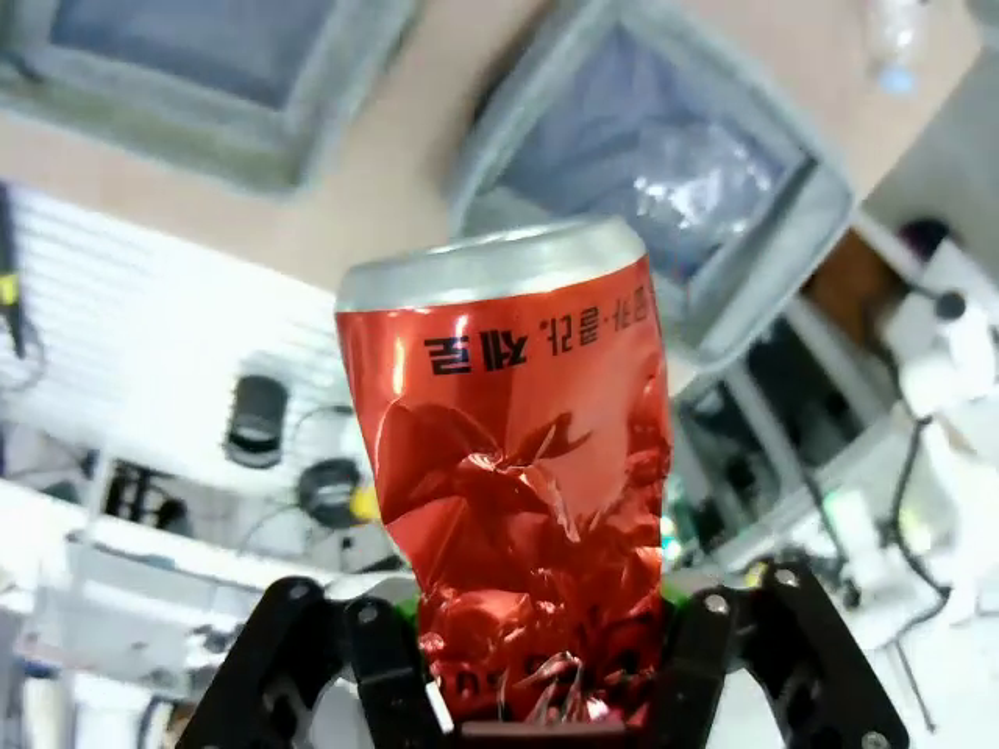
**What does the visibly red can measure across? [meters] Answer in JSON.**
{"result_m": 0.053}

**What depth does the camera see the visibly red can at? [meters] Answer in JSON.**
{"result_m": 0.084}

